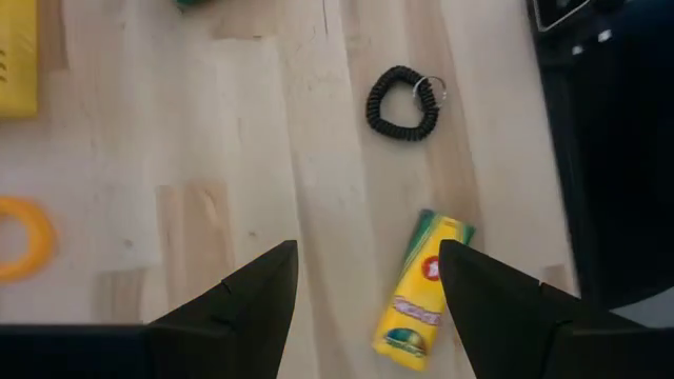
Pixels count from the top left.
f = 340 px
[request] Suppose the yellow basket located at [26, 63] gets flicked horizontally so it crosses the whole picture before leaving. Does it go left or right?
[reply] right
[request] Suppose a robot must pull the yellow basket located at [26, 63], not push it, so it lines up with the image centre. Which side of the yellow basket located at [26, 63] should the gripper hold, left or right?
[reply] right
